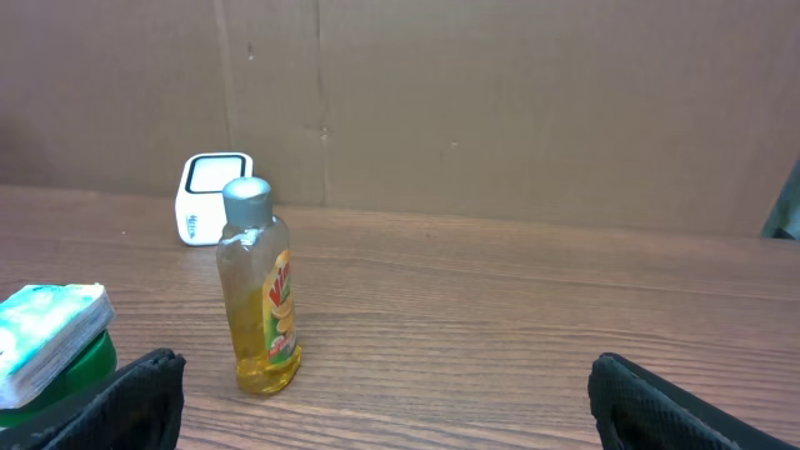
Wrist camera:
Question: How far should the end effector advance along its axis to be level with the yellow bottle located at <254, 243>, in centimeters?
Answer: About 16.8 cm, forward only.

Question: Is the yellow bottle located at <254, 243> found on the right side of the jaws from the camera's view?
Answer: no

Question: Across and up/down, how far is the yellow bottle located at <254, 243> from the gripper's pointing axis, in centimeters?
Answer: It's 9.6 cm to the left and 5.3 cm down in the gripper's frame.

